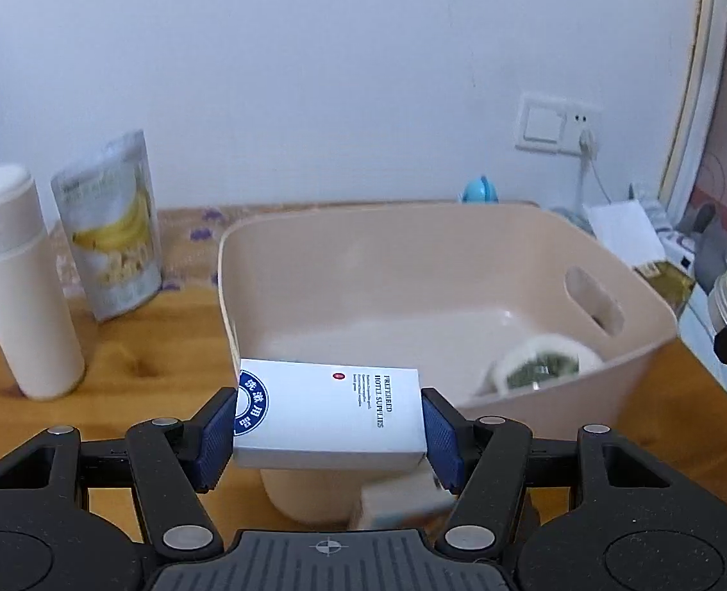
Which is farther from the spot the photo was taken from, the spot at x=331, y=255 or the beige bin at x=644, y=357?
spot at x=331, y=255
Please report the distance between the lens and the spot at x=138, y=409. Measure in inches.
13.0
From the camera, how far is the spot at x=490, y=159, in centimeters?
70.1
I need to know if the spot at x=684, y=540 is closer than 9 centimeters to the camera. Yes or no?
yes
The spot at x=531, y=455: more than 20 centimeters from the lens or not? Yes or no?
no
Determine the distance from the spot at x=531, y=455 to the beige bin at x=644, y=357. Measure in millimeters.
213
